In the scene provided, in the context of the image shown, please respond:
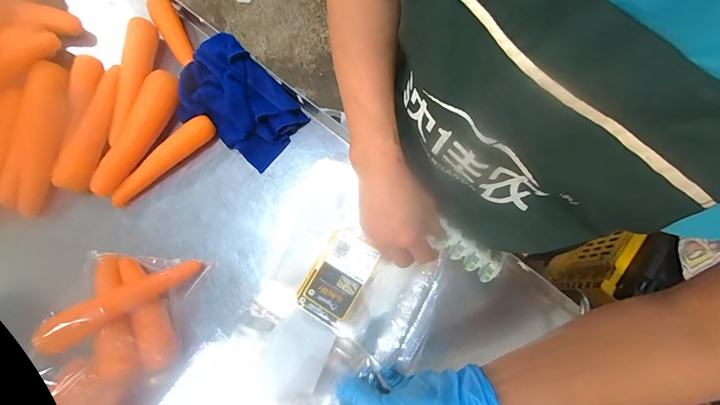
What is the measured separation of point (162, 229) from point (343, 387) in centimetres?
34.3

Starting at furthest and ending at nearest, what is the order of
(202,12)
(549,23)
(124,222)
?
(202,12) → (124,222) → (549,23)

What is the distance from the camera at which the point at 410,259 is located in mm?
392

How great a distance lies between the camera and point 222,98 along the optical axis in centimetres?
48.1

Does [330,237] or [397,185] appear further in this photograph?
[330,237]

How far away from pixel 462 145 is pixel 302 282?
0.873 ft

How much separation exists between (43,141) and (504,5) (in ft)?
2.082

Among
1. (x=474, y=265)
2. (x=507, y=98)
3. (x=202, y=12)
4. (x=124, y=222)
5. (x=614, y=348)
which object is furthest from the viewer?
(x=202, y=12)

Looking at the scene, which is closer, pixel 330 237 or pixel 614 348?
pixel 614 348

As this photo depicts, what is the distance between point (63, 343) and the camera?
1.242 feet

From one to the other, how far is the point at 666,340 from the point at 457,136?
0.724 ft

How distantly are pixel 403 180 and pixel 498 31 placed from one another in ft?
0.535

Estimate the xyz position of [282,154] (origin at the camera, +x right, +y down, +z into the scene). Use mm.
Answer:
(-113, -70, 507)

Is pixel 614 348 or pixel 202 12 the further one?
pixel 202 12

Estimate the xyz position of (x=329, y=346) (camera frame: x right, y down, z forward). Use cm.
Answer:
(-3.4, 16.3, 39.4)

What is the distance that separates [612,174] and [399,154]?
0.172 m

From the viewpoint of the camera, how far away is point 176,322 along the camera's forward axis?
45.4 cm

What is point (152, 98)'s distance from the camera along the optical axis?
49.0 cm

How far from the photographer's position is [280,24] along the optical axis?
1522 millimetres

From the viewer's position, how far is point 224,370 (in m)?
0.396

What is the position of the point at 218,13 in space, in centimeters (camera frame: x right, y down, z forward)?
(-60.9, -81.4, 149.9)

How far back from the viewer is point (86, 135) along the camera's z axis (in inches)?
19.72

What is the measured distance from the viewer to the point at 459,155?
296mm
